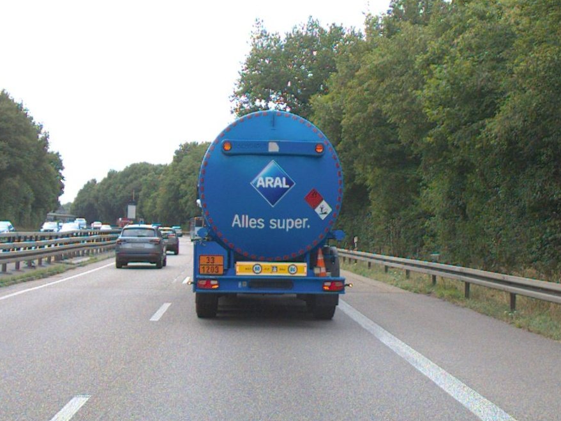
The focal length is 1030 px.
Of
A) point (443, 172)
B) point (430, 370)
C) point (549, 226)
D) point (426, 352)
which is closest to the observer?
point (430, 370)

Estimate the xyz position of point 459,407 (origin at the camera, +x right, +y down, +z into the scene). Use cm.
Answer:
(160, 168, 920)

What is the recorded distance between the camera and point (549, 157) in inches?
1089

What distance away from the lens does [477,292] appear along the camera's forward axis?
80.6 feet

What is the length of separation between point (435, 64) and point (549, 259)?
24.0ft

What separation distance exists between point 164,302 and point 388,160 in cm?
2789

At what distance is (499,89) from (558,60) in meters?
3.28

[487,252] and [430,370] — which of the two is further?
[487,252]

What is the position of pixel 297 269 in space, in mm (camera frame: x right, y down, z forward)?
(258, 867, 15952)

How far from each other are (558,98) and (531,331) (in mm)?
10156

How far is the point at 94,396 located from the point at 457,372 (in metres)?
4.29

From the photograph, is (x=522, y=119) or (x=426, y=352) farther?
(x=522, y=119)

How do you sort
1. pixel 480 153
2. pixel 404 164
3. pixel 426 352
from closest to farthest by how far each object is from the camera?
1. pixel 426 352
2. pixel 480 153
3. pixel 404 164

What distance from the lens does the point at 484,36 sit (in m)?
30.9

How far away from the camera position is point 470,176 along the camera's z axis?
3624cm

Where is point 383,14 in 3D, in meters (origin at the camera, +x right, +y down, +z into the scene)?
(5.29, -9.56, 52.95)

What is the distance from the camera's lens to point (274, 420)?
8561 millimetres

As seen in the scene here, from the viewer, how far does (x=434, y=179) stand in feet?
133

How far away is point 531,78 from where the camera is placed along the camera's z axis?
2581 centimetres

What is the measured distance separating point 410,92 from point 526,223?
9.94 meters

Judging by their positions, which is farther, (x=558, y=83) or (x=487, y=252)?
(x=487, y=252)

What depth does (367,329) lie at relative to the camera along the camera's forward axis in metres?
16.7

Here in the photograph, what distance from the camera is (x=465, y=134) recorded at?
28326 millimetres
